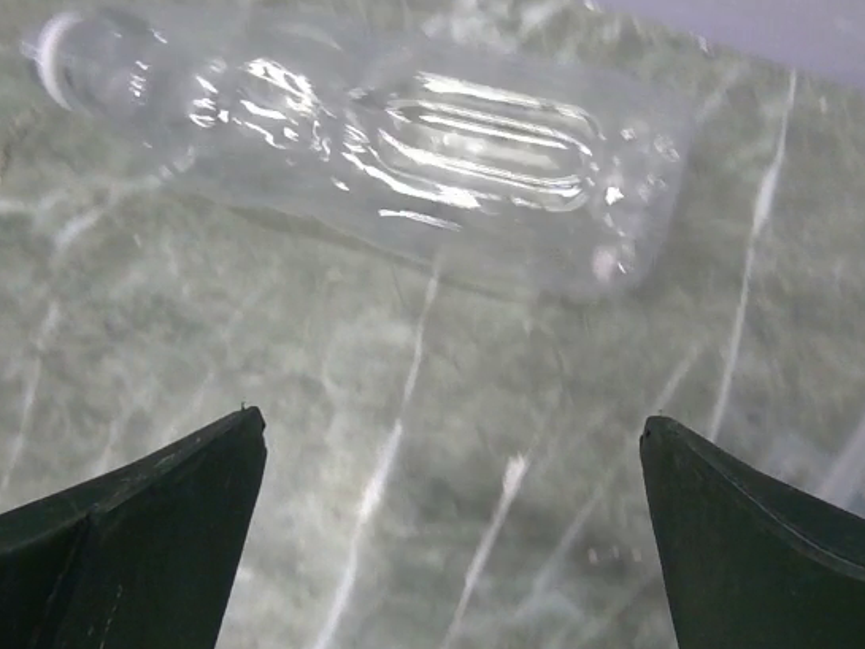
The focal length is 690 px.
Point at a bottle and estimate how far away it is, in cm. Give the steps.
Location: (489, 162)
Endpoints: (39, 76), (673, 200)
Size in the image = sqrt((673 - 39)^2 + (200 - 76)^2) = 646 px
Physical size ≈ 24.2 cm
Distance = focal length * physical size / size in the image = 690 * 24.2 / 646 = 25.8 cm
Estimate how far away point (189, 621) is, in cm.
11.3
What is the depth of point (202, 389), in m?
0.230
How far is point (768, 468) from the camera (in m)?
0.211
